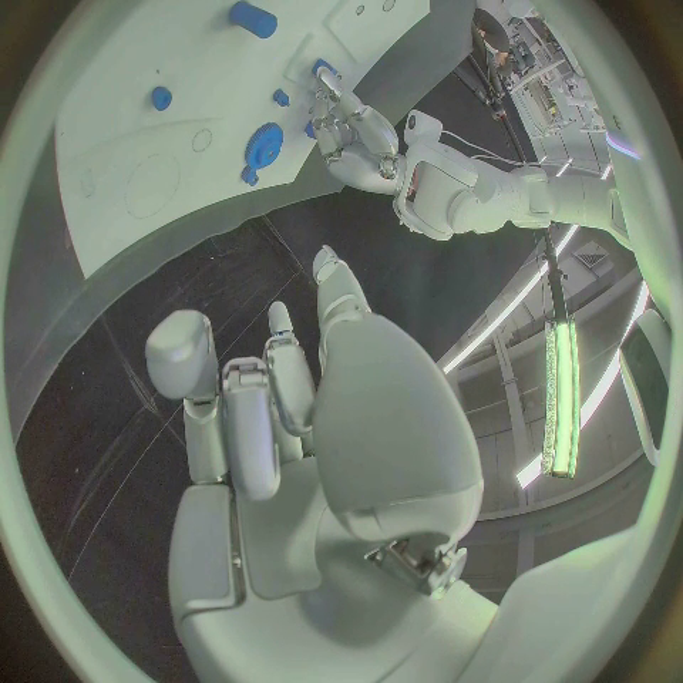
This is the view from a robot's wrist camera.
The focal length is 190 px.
### Could you estimate how far the surface at (273, 152) is from the camera?
[a] 54.8 inches [b] 29.3 inches [c] 15.6 inches [d] 8.3 inches
d

### What's the straight distance from the surface at (201, 160) over to the surface at (182, 202)?
[a] 4.2 inches [b] 2.0 inches [c] 2.9 inches [d] 6.2 inches
b

### Say whether the surface at (201, 160) sits closer to the lens than the surface at (373, 199) does.
[a] No [b] Yes
b

### does the surface at (182, 202) sit closer to the lens than the surface at (488, 255) does
[a] Yes [b] No
a

